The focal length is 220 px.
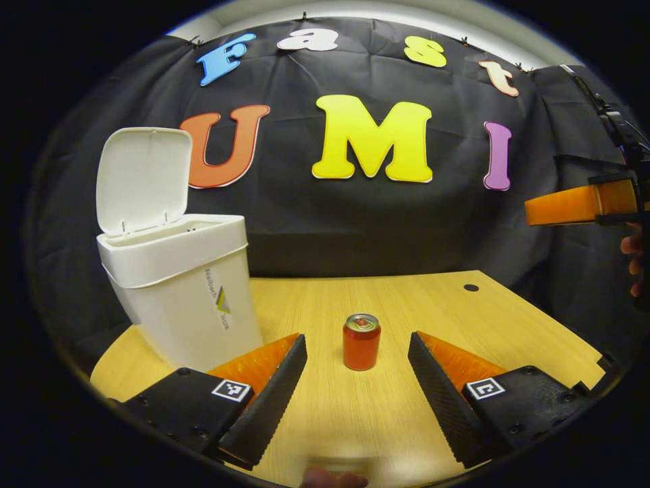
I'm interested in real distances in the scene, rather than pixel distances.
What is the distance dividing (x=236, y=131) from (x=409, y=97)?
1.777ft

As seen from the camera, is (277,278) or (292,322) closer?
(292,322)

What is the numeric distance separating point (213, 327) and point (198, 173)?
54.0cm

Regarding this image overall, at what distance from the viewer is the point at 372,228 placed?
61.4cm

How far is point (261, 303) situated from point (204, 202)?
0.382m

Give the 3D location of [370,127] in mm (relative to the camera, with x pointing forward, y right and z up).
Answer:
(526, 116, 381)

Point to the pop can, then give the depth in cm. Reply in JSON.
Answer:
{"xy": [362, 342], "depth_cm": 29.7}

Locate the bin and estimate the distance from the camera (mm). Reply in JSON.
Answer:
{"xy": [189, 298], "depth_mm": 213}

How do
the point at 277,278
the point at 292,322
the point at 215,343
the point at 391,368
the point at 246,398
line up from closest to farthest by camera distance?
the point at 246,398 → the point at 215,343 → the point at 391,368 → the point at 292,322 → the point at 277,278

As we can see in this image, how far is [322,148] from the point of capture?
0.550 m

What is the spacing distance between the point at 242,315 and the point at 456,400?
321 millimetres

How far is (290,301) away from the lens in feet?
1.873

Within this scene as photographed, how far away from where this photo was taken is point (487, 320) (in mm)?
384

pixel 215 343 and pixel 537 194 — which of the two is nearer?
pixel 215 343

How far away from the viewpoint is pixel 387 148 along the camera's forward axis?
1.782 ft

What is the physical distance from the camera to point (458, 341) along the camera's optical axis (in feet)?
1.094

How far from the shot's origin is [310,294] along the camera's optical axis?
61.3 cm

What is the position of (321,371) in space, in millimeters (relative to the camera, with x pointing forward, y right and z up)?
(323, -16, -255)

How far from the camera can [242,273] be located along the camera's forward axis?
308 mm
